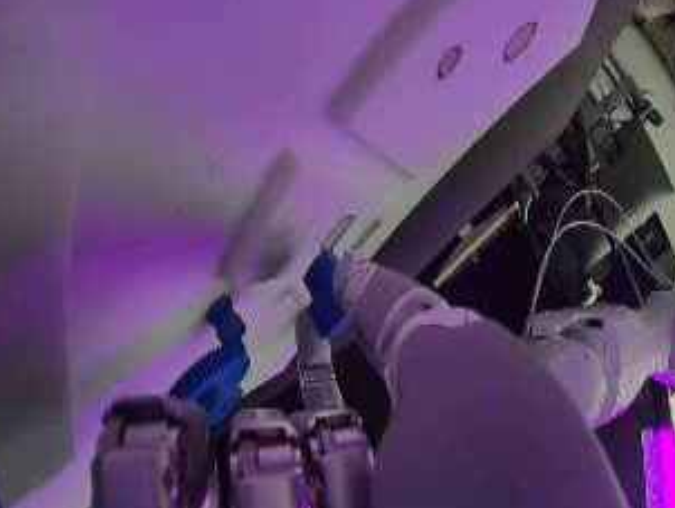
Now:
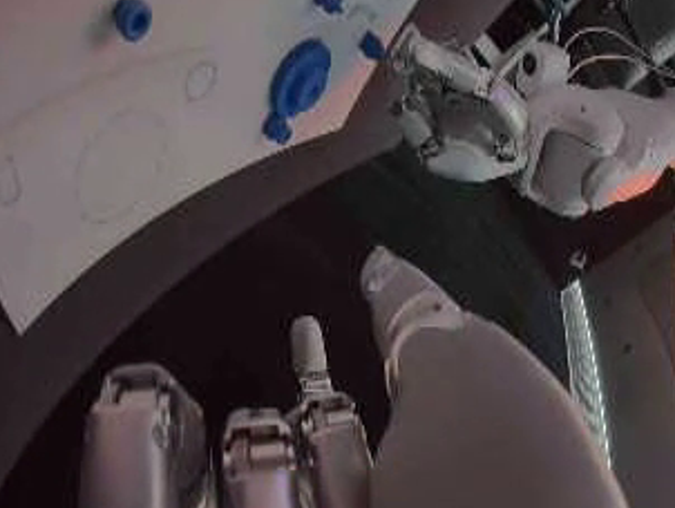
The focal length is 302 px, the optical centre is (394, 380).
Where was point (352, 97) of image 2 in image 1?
[293, 348]
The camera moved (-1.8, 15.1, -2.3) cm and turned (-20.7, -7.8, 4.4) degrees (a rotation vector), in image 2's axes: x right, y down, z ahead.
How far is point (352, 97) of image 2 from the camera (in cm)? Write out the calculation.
Match in image 1: (293, 348)
Lens distortion: too large to triangulate
Estimated depth ≈ 30.7 cm
